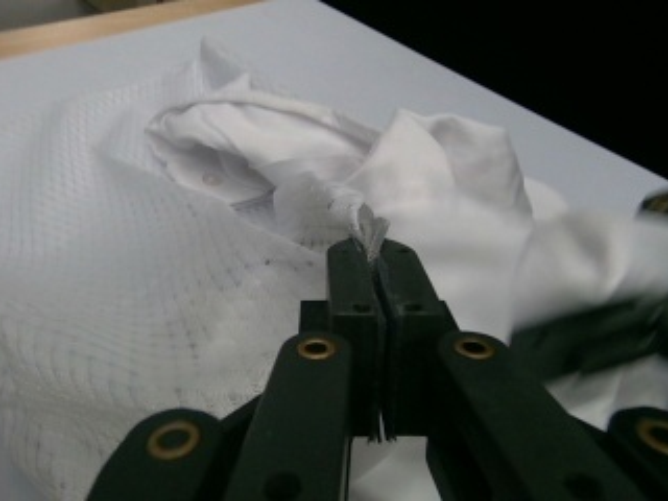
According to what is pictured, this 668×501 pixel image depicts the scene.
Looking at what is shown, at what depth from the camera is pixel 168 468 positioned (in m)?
0.052

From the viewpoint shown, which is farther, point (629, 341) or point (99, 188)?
point (99, 188)

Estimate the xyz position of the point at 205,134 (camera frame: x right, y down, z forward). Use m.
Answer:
(-0.070, -0.063, 0.245)

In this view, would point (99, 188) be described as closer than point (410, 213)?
No

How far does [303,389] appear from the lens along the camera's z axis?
0.062m

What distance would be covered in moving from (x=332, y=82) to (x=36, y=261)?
27.4cm

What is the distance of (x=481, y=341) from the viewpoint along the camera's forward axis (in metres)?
0.074

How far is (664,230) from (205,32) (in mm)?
402

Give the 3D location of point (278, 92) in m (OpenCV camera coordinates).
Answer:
(-0.045, -0.127, 0.363)

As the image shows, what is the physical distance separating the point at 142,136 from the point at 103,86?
7.0cm

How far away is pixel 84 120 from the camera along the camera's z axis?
296 mm

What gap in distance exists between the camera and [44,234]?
9.03 inches

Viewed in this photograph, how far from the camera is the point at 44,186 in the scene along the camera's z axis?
25.1 cm

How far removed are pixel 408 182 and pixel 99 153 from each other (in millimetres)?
216

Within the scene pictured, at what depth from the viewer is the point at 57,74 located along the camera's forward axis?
0.326 meters

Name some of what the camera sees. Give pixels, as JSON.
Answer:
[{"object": "white mesh laundry bag", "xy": [53, 259]}]

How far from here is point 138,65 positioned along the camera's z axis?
0.353 metres

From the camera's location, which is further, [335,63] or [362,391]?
[335,63]
